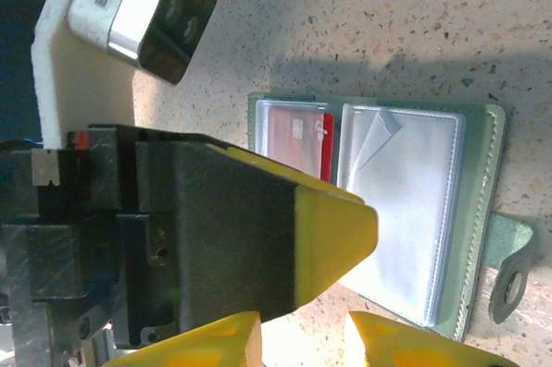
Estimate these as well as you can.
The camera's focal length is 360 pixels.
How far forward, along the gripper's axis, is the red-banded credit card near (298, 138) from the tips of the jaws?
approximately 132 millimeters

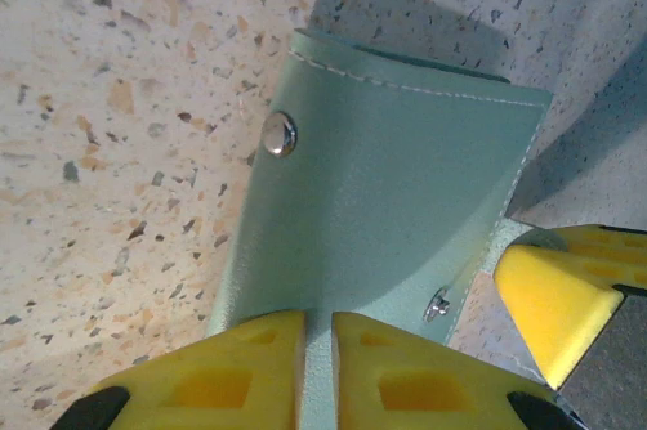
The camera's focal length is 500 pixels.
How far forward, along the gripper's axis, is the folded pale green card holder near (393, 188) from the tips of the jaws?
approximately 8 millimeters

